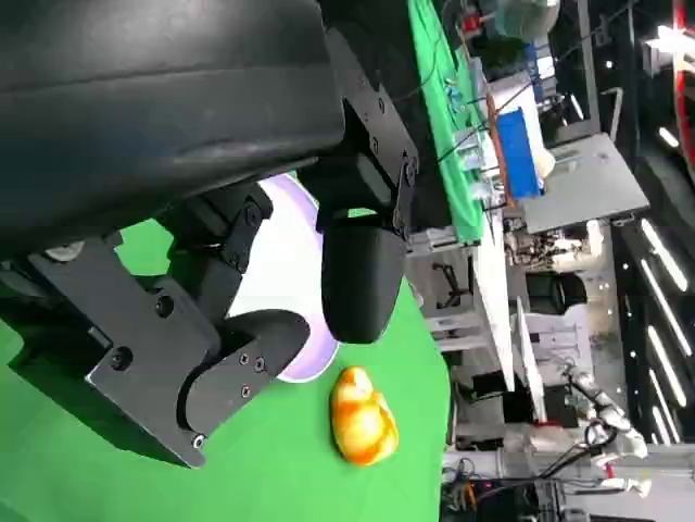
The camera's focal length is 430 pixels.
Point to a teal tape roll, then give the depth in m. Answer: Can't see any teal tape roll
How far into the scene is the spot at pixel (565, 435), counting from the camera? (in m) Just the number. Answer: 1.88
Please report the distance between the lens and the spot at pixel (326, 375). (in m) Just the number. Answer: 0.46
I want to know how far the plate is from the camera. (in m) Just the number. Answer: 0.42
